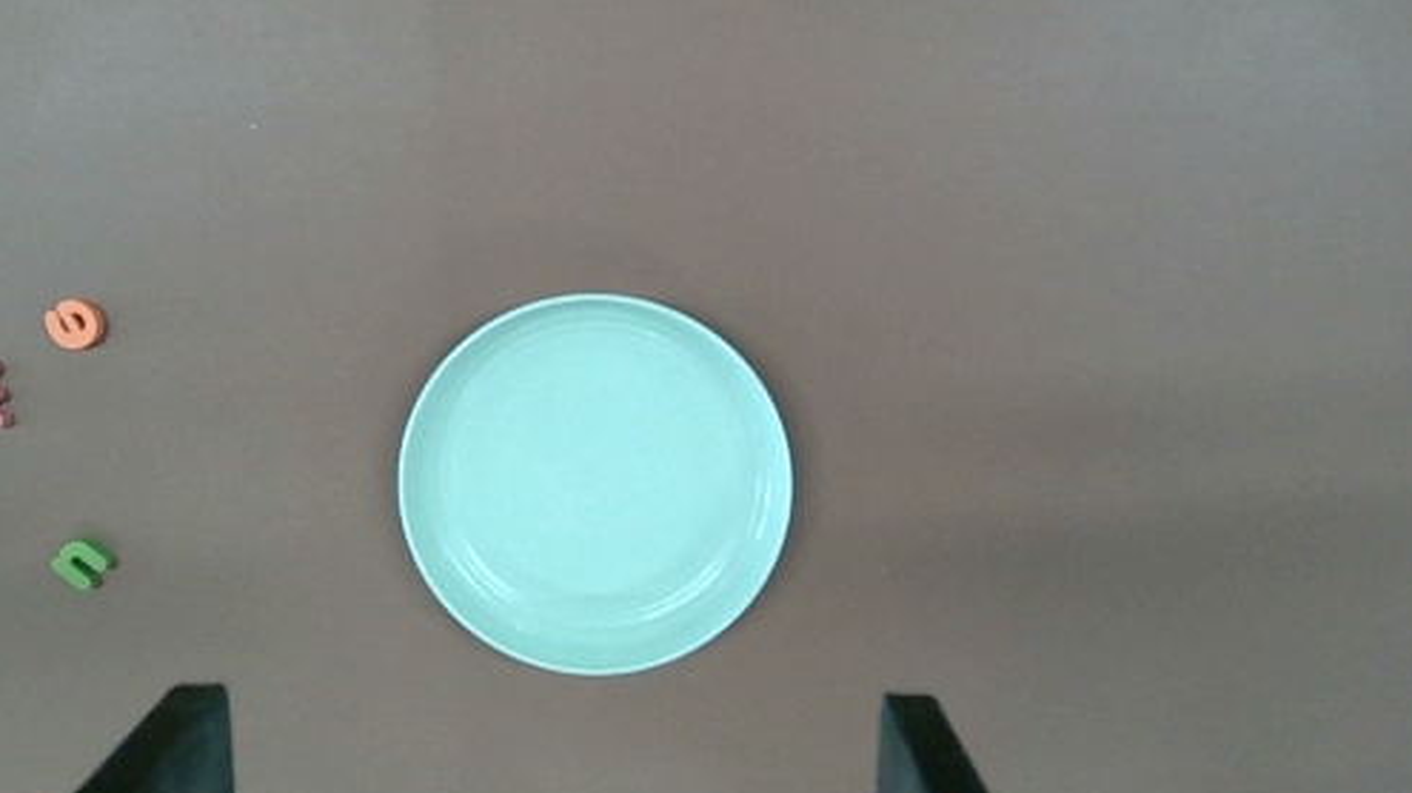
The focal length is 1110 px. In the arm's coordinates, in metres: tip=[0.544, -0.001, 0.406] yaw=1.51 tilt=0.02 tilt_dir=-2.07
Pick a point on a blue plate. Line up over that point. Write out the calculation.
Blue plate: pixel (594, 483)
Where the gripper would land: (624, 347)
Gap right in the picture ≈ -0.017 m
Gap up in the picture ≈ -0.072 m
Picture right, in the arm's axes = (cos(yaw), sin(yaw)) = (cos(1.51), sin(1.51)) = (0.061, 0.998)
Picture up, in the arm's axes = (-sin(yaw), cos(yaw)) = (-0.998, 0.061)
Move = gap right · picture right + gap up · picture up = -0.017 · (0.061, 0.998) + (-0.072) · (-0.998, 0.061) = (0.071, -0.021) m
Target = tip + move = (0.544, -0.001) + (0.071, -0.021) = (0.615, -0.022) m
Distance to move = √(0.071² + (-0.021)²) = 0.074 m
Lined up before the move (within 0.02 m)? 0.074 ≥ 0.02, so no
